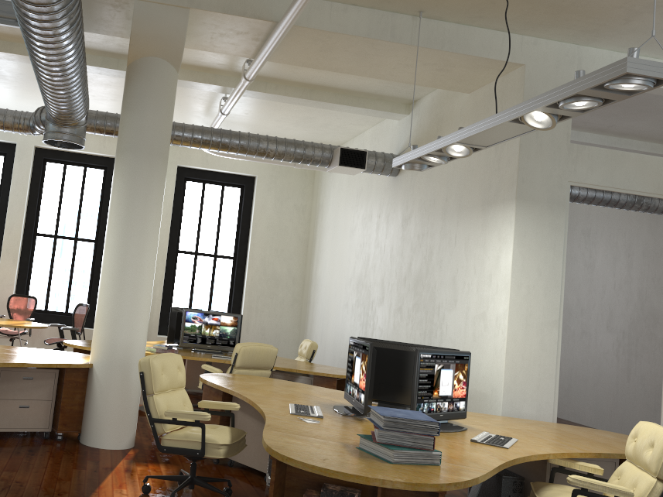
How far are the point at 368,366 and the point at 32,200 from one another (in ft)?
31.0

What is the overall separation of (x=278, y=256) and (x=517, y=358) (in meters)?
7.05

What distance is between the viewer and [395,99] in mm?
9664

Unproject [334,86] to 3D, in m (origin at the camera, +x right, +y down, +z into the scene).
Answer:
(0.03, -2.15, 9.24)

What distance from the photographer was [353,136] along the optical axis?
466 inches

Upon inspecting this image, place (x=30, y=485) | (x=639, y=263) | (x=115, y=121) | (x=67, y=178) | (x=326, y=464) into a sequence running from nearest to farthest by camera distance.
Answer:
(x=326, y=464) → (x=30, y=485) → (x=115, y=121) → (x=639, y=263) → (x=67, y=178)

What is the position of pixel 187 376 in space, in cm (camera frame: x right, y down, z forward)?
(-216, 194, 1020)

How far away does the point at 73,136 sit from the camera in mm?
7764

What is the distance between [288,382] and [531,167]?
3.21 metres

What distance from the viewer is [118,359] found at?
6124mm

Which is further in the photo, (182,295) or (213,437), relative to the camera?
(182,295)

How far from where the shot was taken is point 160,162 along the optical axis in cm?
641

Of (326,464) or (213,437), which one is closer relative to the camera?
(326,464)

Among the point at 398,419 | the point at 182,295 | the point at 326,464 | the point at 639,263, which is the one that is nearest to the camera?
the point at 326,464

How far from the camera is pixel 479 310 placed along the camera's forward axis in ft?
24.9

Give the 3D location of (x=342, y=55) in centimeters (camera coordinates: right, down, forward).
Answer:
(11, -202, 728)

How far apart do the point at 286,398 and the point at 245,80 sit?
12.8 feet

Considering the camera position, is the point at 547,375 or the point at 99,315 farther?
the point at 547,375

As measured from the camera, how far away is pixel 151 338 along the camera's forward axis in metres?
12.6

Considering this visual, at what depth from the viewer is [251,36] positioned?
6.87m

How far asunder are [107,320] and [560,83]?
508 centimetres

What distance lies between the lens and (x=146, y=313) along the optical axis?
20.8 ft

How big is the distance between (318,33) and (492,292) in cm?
313
